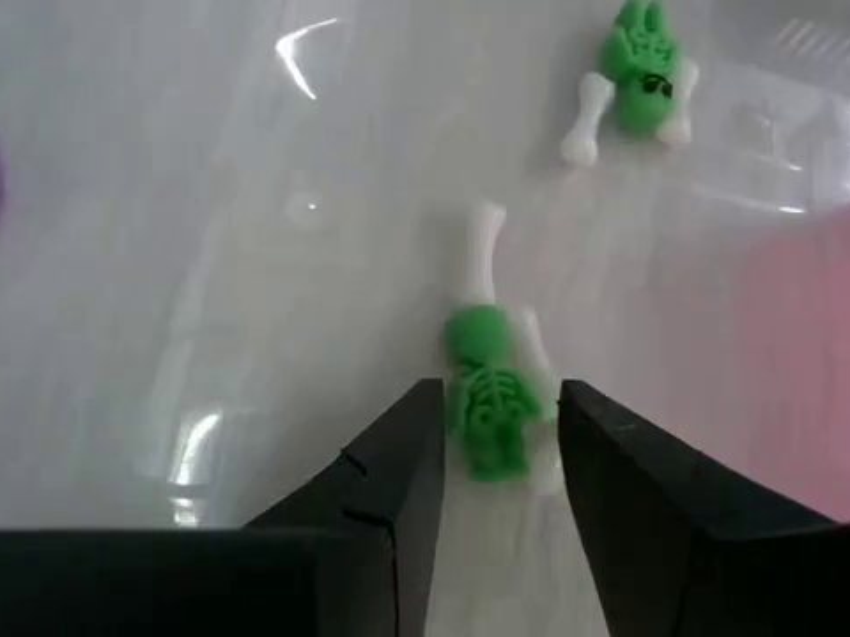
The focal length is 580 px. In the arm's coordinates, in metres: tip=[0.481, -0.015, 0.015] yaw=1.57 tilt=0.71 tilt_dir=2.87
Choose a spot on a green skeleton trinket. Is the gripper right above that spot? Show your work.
Green skeleton trinket: pixel (491, 399)
Spot straight below the gripper: (513, 415)
Error right in the image ~ -0.004 m
Error up in the image ~ 0.002 m
Image right, in the arm's axes = (cos(yaw), sin(yaw)) = (cos(1.57), sin(1.57)) = (0.001, 1.000)
Image up, in the arm's axes = (-sin(yaw), cos(yaw)) = (-1.000, 0.001)
Move = error right * image right + error up * image up = -0.004 * (0.001, 1.000) + 0.002 * (-1.000, 0.001) = (-0.002, -0.004) m
Goal = tip + move = (0.481, -0.015) + (-0.002, -0.004) = (0.479, -0.019) m
Distance to move = sqrt((-0.002)**2 + (-0.004)**2) = 0.004 m
Lined up (within 0.02 m)? 0.004 < 0.02, so yes
